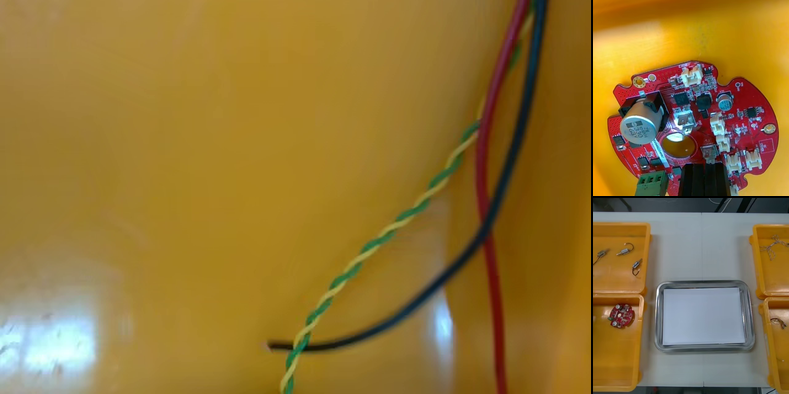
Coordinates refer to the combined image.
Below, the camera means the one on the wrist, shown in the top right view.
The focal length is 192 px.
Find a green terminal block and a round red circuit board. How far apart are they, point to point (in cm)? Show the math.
Green terminal block: at (651, 187), depth ≈ 10.8 cm
Round red circuit board: at (739, 122), depth ≈ 10.4 cm
Difference in the image plane ≈ 6.2 cm
Depth difference = 10.8 − 10.4 = 0.4 cm
Total distance = √(difference in the image plane² + depth difference²) = √(6.2² + 0.4²) = 6.2 cm
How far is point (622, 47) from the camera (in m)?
0.090
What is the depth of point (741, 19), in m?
0.092
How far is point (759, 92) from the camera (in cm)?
9.7
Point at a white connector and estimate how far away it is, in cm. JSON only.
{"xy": [692, 73], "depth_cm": 9.0}
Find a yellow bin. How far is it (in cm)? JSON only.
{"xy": [777, 15], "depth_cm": 9.3}
